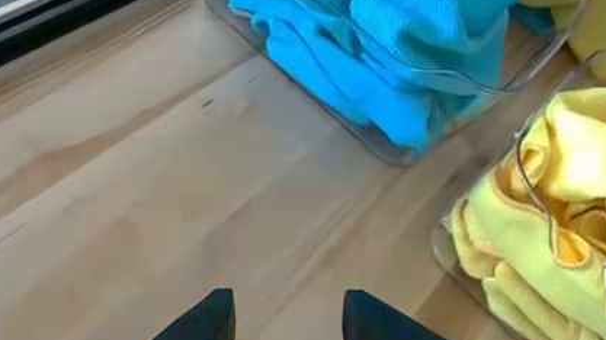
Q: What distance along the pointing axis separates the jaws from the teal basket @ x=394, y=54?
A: 219 mm
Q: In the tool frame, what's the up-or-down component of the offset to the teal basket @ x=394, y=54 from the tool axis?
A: 60 mm up
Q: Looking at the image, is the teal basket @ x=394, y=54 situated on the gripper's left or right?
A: Right
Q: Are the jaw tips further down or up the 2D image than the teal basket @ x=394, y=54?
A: Down
